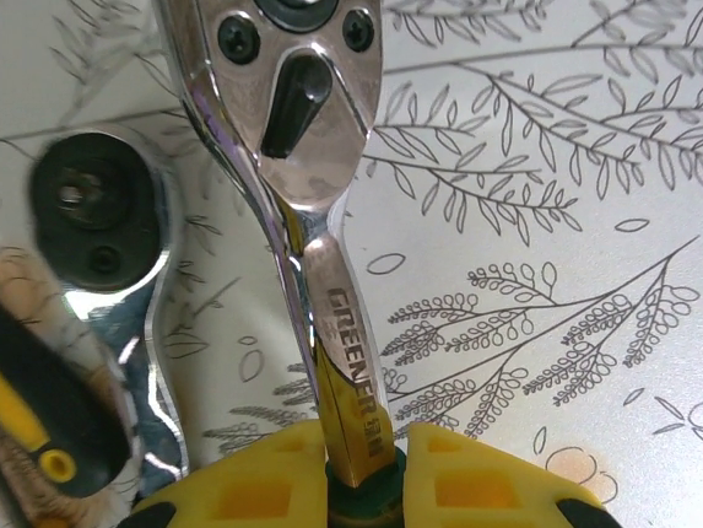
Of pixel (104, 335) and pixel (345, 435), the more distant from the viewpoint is pixel (104, 335).
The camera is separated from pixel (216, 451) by 0.118 m.
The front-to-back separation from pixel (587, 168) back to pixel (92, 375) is 0.030 m.
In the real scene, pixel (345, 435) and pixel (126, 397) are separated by 0.057 m, point to point.
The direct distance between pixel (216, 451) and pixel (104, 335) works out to 0.042 m.
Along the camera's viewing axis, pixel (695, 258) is 0.088 m out.
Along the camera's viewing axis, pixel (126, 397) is 0.104 m out.
